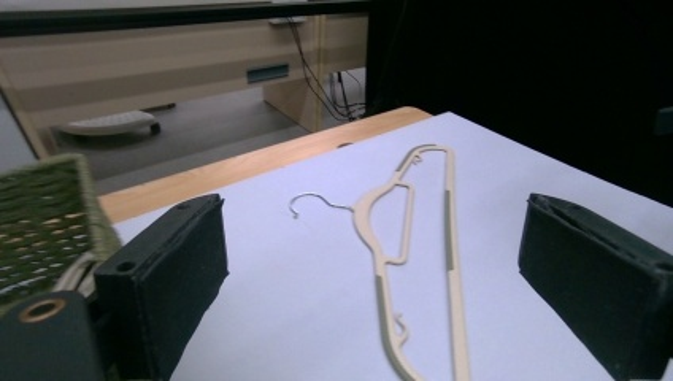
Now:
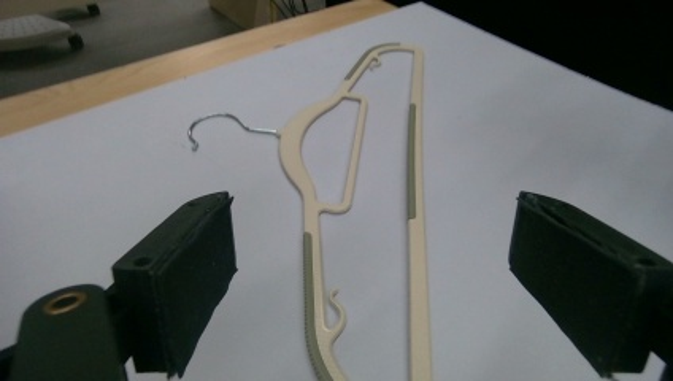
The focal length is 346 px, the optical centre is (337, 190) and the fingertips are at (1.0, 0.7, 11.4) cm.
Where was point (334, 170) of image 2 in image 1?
[393, 235]
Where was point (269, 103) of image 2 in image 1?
[342, 187]
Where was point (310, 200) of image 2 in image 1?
[378, 254]
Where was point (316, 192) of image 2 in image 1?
[382, 249]
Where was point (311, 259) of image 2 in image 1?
[382, 292]
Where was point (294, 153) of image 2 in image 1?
[364, 222]
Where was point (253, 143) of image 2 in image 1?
[335, 215]
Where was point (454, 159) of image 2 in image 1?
[480, 231]
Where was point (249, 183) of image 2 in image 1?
[335, 242]
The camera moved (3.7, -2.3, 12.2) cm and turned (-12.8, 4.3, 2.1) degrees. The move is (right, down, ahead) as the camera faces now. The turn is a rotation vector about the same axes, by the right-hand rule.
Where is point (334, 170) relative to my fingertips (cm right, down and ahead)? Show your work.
In image 1: (393, 235)
Lens distortion: small
Without the rotation = (393, 235) rotated by (12.8, -4.3, -2.1) degrees = (367, 156)
Disparity in x = 367 − 334 = 33 px
Pixels from centre = 367 − 337 = 30 px
Depth = (focal length × move right − pixels from centre × move ahead) / disparity = (346 × 3.7 − 30 × 12.2) / 33 = (1280.2 − 366) / 33 = 914.2 / 33 = 27.7 cm
Right of the camera = (x − centre x) × depth / focal length = (334 − 337) × 27.7 / 346 = -0.2 cm
Down from the camera = (y − centre y) × depth / focal length = (170 − 190) × 27.7 / 346 = -1.6 cm
From the fingertips = (right, down, depth) − fingertips = (-0.2, -1.6, 27.7) − (1.0, 0.7, 11.4) = (-1.2, -2.3, 16.3) cm
Would closing now pinch that exact spot? no
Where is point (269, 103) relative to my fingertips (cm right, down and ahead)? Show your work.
In image 1: (342, 187)
Lens distortion: small
Without the rotation = (342, 187) rotated by (12.8, -4.3, -2.1) degrees = (314, 108)
Disparity in x = 314 − 269 = 45 px
Pixels from centre = 314 − 337 = -23 px
Depth = (focal length × move right − pixels from centre × move ahead) / disparity = (346 × 3.7 − (-23) × 12.2) / 45 = (1280.2 − (-280.6)) / 45 = 1560.8 / 45 = 34.7 cm
Right of the camera = (x − centre x) × depth / focal length = (269 − 337) × 34.7 / 346 = -6.8 cm
Down from the camera = (y − centre y) × depth / focal length = (103 − 190) × 34.7 / 346 = -8.7 cm
From the fingertips = (right, down, depth) − fingertips = (-6.8, -8.7, 34.7) − (1.0, 0.7, 11.4) = (-7.8, -9.4, 23.3) cm
Would closing now pinch that exact spot? no
